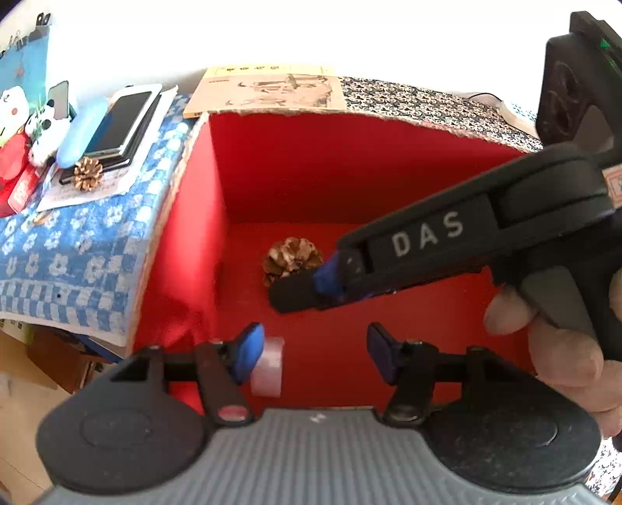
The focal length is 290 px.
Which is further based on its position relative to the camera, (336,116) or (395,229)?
(336,116)

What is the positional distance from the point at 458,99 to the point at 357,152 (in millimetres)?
460

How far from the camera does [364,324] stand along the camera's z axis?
23.1 cm

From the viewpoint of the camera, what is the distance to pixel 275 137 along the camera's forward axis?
0.630ft

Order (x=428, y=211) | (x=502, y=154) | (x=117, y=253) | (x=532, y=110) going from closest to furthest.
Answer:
1. (x=428, y=211)
2. (x=502, y=154)
3. (x=117, y=253)
4. (x=532, y=110)

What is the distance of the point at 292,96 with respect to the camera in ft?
1.297

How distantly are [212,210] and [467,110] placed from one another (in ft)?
1.722

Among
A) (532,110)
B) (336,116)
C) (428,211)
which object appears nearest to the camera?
(428,211)

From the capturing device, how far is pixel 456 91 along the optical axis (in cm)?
50.1

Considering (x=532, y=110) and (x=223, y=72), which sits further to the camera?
(x=532, y=110)

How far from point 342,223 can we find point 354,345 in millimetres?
118

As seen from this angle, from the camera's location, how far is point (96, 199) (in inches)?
11.44

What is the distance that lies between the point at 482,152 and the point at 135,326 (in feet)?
0.868

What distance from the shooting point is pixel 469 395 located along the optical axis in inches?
2.44

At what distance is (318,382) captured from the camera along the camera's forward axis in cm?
20.6

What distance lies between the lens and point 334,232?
0.900 feet

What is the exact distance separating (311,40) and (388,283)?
535mm

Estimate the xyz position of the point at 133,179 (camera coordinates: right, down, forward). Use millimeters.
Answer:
(-244, -103, 311)

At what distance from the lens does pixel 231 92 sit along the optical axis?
392mm

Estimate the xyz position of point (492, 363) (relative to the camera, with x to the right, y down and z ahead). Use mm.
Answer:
(55, 34, 77)

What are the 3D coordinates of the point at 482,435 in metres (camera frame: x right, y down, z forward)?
(0.035, 0.039, 0.047)

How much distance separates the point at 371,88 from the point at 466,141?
0.340 meters

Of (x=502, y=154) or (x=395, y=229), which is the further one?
(x=502, y=154)
